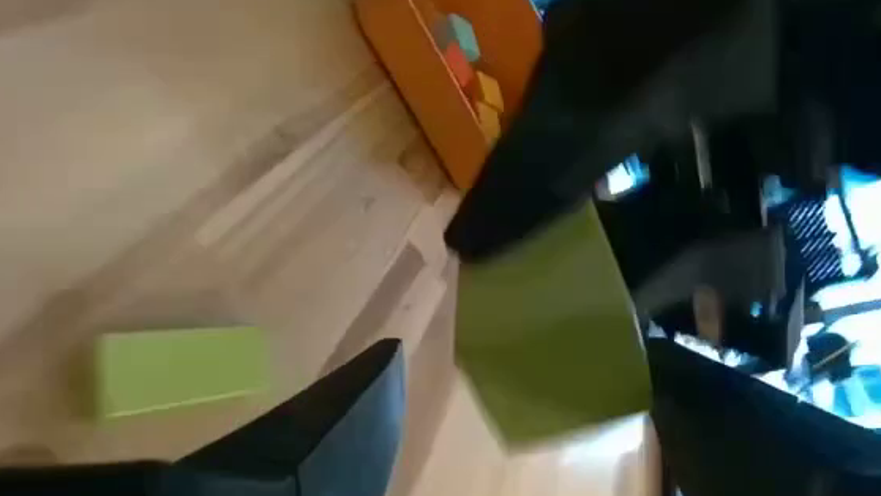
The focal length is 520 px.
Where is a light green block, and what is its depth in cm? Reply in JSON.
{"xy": [172, 367], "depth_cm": 19.7}
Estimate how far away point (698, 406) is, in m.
0.083
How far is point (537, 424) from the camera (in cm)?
10.2
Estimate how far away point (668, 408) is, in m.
0.094
